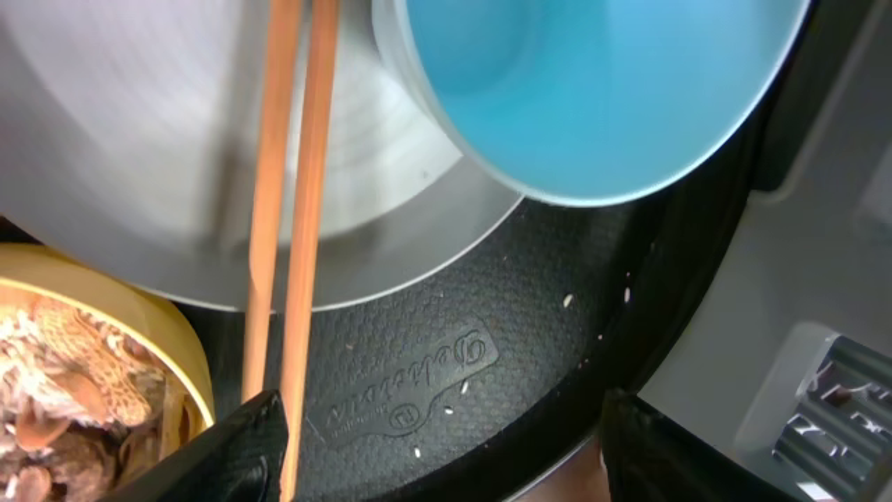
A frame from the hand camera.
Question: How far should the hand move laterally to line up with the yellow bowl at (38, 271)? Tell me briefly.
Answer: Laterally, the yellow bowl at (38, 271) lies away from the gripper tips by 10.2 cm left.

Question: whats the distance gripper tips -> the blue cup at (590, 92)
Tell me briefly.
Answer: Measured at the fingertips, my distance to the blue cup at (590, 92) is 9.0 cm.

Question: Give me the range from the camera to the yellow bowl at (38, 271). Tell me briefly.
Answer: Seen from the camera, the yellow bowl at (38, 271) lies at a depth of 11.3 cm.

